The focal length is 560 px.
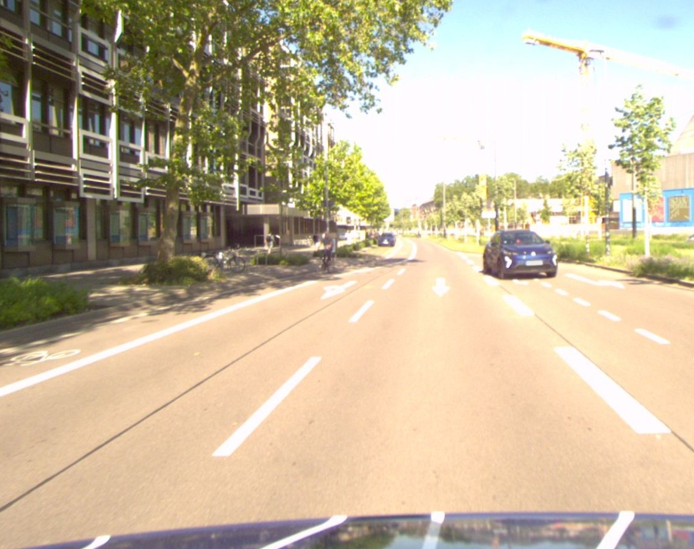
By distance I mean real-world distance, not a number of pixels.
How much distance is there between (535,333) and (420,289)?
24.3 feet

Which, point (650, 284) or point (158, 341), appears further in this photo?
point (650, 284)

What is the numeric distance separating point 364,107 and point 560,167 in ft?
35.2

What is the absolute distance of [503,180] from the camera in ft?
137

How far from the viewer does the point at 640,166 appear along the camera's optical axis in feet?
55.2

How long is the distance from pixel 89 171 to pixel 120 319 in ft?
48.2

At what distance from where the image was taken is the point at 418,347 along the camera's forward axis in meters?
8.16

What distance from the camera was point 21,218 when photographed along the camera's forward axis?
22156 millimetres

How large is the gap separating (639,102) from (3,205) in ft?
72.3

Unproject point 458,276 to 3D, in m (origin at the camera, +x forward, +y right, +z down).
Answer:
(19.67, 4.16, 0.07)

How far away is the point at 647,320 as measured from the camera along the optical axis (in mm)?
8912

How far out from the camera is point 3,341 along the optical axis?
1063 centimetres

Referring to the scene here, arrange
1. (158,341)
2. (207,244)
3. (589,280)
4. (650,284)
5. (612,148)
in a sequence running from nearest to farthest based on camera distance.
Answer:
(158,341)
(650,284)
(589,280)
(612,148)
(207,244)

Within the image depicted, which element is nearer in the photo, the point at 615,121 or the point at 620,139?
the point at 615,121

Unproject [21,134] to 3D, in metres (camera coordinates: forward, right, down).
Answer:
(20.33, -10.43, -4.74)

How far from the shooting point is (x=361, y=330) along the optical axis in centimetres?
992

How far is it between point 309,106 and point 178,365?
33.1 feet

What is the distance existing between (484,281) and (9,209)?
54.7 feet

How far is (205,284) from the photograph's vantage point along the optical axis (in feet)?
65.4

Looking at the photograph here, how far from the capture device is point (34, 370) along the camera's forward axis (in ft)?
28.1

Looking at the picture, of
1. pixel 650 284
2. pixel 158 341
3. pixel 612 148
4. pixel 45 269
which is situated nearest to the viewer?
pixel 158 341

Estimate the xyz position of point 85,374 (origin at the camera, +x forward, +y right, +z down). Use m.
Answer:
(7.98, -3.22, 1.25)

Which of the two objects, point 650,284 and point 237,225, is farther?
point 237,225
